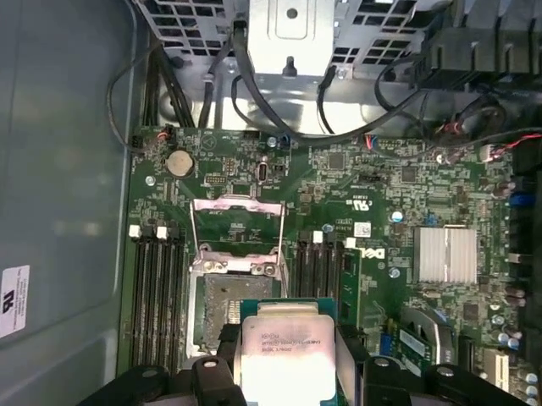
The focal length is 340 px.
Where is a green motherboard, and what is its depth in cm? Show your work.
Pixel: (356, 205)
Opposite edges: (125, 250), (506, 250)
Size in the image = 506 - 125 = 381 px
Physical size: about 29.9 cm
Distance = focal length * physical size / size in the image = 340 * 29.9 / 381 = 26.7 cm
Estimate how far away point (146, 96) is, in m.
0.28
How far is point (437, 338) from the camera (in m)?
0.19
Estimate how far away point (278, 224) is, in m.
0.26
